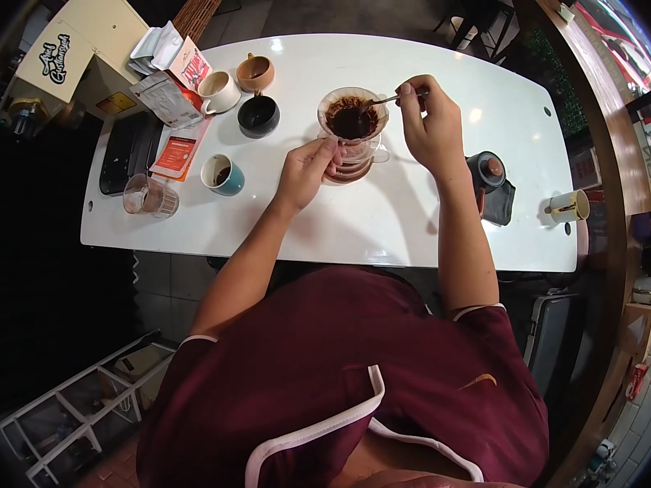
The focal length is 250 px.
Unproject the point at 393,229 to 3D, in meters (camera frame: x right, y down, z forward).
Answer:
(0.129, -0.028, 0.467)

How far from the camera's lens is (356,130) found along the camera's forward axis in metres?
0.357

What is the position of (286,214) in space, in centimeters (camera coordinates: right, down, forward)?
(-5.3, -4.1, 34.0)

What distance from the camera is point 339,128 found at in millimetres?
346

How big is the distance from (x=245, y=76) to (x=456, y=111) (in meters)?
0.470

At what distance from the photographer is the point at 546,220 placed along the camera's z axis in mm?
449

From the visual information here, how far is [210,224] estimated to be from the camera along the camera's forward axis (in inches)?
19.02

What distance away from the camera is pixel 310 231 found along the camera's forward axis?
0.471 meters

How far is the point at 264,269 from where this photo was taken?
352 mm

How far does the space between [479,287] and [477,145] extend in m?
1.867

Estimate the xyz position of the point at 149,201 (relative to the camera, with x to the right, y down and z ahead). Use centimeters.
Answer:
(-35.0, -8.8, 40.3)

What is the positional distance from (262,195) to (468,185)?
1.212ft

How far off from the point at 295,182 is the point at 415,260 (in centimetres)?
27.9

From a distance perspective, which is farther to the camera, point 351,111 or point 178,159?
point 178,159

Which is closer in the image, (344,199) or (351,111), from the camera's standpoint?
(351,111)

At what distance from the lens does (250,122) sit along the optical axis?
46.9cm

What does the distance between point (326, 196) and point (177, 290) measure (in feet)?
4.925

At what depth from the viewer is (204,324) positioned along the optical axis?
302mm

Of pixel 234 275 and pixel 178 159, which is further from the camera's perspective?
pixel 178 159

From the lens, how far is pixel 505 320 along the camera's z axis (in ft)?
0.884

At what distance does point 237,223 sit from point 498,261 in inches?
23.80
